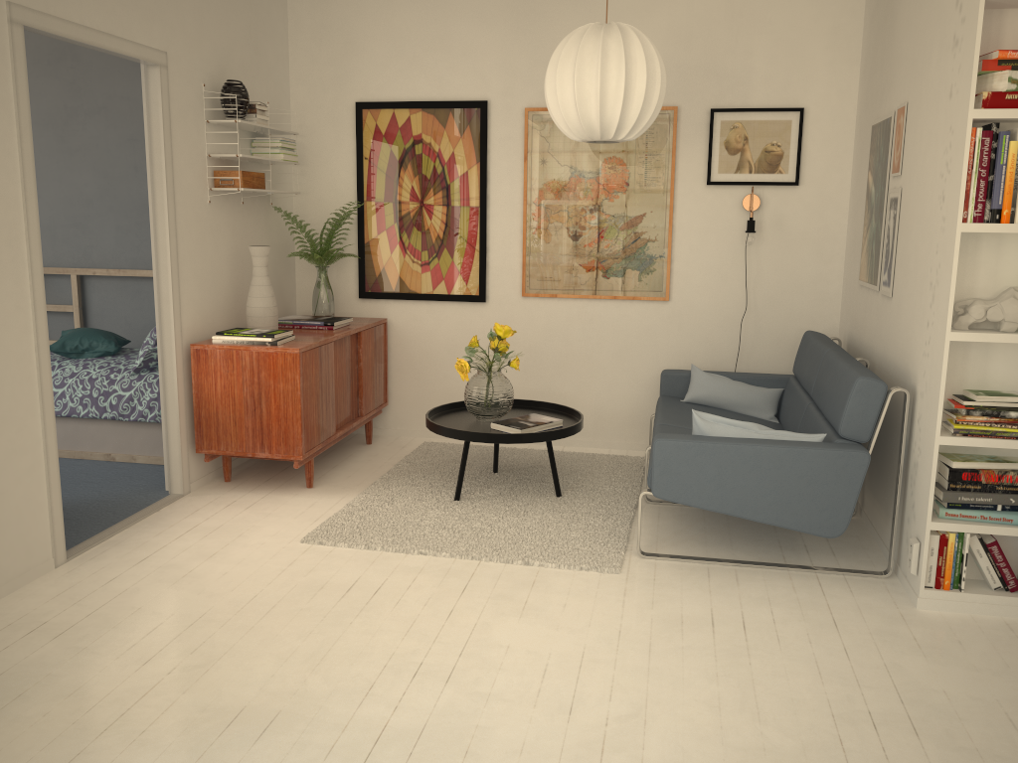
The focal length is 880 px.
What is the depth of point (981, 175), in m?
2.915
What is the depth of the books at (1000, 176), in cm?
292.0
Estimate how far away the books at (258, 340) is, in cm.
424.5
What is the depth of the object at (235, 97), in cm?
430.4
